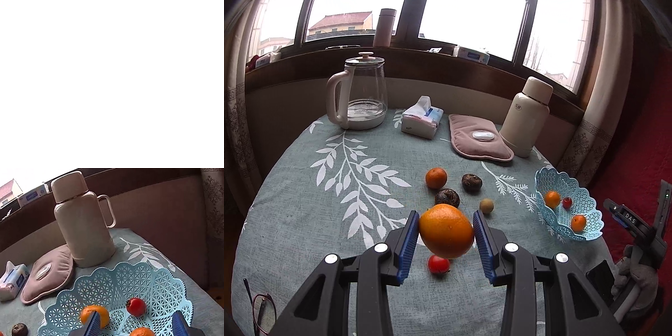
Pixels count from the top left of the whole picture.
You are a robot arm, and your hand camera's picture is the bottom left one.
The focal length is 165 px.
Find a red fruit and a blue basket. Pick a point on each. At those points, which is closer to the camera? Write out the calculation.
Red fruit: at (136, 306), depth ≈ 24.4 cm
Blue basket: at (88, 287), depth ≈ 28.8 cm
Depths: 24.4 < 28.8
Closer: red fruit
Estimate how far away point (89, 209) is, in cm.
36.5
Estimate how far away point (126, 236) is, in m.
0.527
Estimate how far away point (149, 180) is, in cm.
64.3
